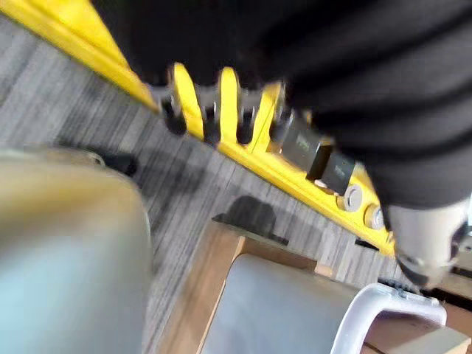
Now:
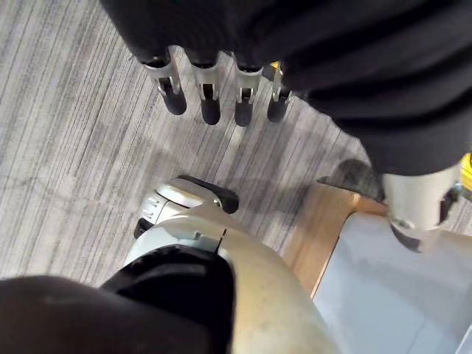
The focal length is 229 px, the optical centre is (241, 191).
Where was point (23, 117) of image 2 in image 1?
out of view
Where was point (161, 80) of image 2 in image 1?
on the gripper
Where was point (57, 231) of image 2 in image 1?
out of view
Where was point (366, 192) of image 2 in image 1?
[261, 229]
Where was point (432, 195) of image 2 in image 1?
on the gripper
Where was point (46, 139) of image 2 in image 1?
out of view
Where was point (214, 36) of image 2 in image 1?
on the gripper
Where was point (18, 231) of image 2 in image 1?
out of view
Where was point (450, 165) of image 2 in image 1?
on the gripper
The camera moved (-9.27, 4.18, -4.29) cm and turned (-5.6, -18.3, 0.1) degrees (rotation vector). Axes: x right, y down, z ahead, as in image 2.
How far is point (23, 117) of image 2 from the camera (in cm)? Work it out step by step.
In image 1: out of view, so can't triangulate
Depth ≈ 50.9 cm
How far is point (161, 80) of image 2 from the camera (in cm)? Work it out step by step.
In image 1: it moves with the camera, so can't triangulate
Depth ≈ 12.3 cm
